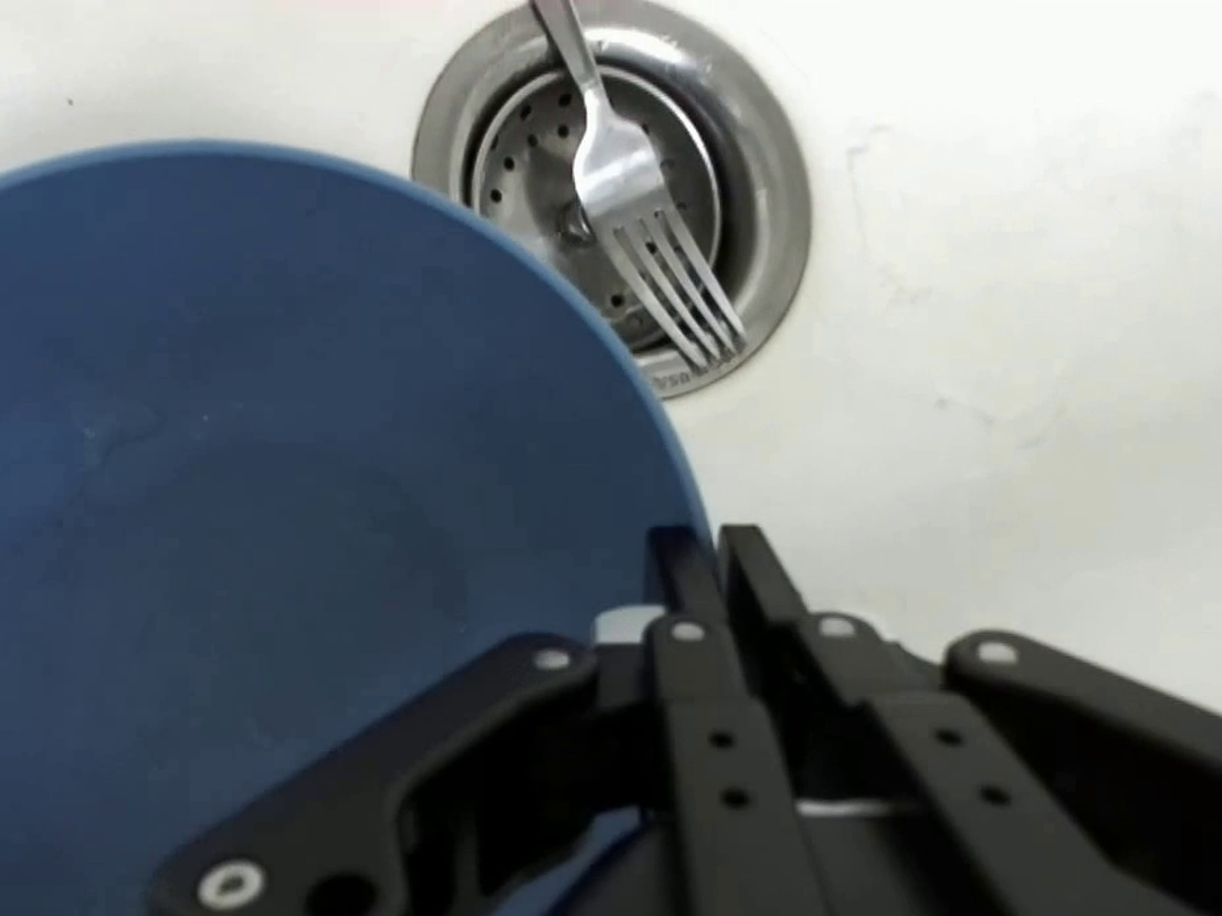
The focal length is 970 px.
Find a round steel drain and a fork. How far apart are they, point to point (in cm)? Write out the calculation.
Round steel drain: pixel (501, 129), depth ≈ 26.0 cm
Fork: pixel (641, 232), depth ≈ 26.8 cm
Difference across the image ≈ 4.6 cm
Depth difference = 26.8 - 26.0 = 0.8 cm
Distance = √(difference across the image² + depth difference²) = √(4.6² + 0.8²) = 4.7 cm
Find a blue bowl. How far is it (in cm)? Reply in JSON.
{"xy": [190, 439], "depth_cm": 20.5}
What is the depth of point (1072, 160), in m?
0.28
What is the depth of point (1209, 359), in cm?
28.6
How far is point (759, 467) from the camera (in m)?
0.26
